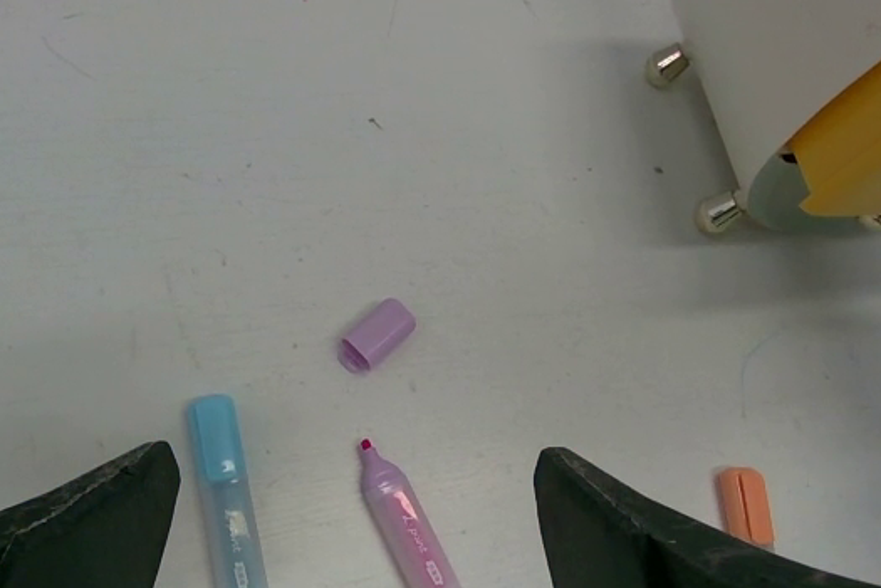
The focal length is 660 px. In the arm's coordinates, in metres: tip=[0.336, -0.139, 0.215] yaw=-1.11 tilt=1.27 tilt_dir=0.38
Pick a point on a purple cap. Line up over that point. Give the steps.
Purple cap: at (386, 325)
Going straight down, the gripper lands at: (274, 560)
Gap right in the image ~ 0.052 m
Gap up in the image ~ 0.125 m
Image right, in the arm's axes = (cos(yaw), sin(yaw)) = (cos(-1.11), sin(-1.11)) = (0.445, -0.896)
Image up, in the arm's axes = (-sin(yaw), cos(yaw)) = (0.896, 0.445)
Move = gap right * image right + gap up * image up = 0.052 * (0.445, -0.896) + 0.125 * (0.896, 0.445) = (0.135, 0.009) m
New position = tip + move = (0.336, -0.139) + (0.135, 0.009) = (0.471, -0.130) m
Distance to move = sqrt(0.135**2 + 0.009**2) = 0.135 m
Lined up before moving (within 0.02 m)? 0.135 >= 0.02, so no
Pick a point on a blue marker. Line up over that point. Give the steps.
Blue marker: at (242, 585)
Going straight down, the gripper lands at: (274, 560)
Gap right in the image ~ -0.015 m
Gap up in the image ~ -0.013 m
Image right, in the arm's axes = (cos(yaw), sin(yaw)) = (cos(-1.11), sin(-1.11)) = (0.445, -0.896)
Image up, in the arm's axes = (-sin(yaw), cos(yaw)) = (0.896, 0.445)
Move = gap right * image right + gap up * image up = -0.015 * (0.445, -0.896) + (-0.013) * (0.896, 0.445) = (-0.018, 0.008) m
New position = tip + move = (0.336, -0.139) + (-0.018, 0.008) = (0.318, -0.131) m
Distance to move = sqrt((-0.018)**2 + 0.008**2) = 0.01970 m
Lined up before moving (within 0.02 m)? 0.01970 < 0.02, so yes
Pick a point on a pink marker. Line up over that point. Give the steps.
Pink marker: at (395, 506)
Going straight down, the gripper lands at: (274, 560)
Gap right in the image ~ 0.059 m
Gap up in the image ~ 0.028 m
Image right, in the arm's axes = (cos(yaw), sin(yaw)) = (cos(-1.11), sin(-1.11)) = (0.445, -0.896)
Image up, in the arm's axes = (-sin(yaw), cos(yaw)) = (0.896, 0.445)
Move = gap right * image right + gap up * image up = 0.059 * (0.445, -0.896) + 0.028 * (0.896, 0.445) = (0.051, -0.040) m
New position = tip + move = (0.336, -0.139) + (0.051, -0.040) = (0.387, -0.179) m
Distance to move = sqrt(0.051**2 + (-0.040)**2) = 0.065 m
Lined up before moving (within 0.02 m)? 0.065 >= 0.02, so no
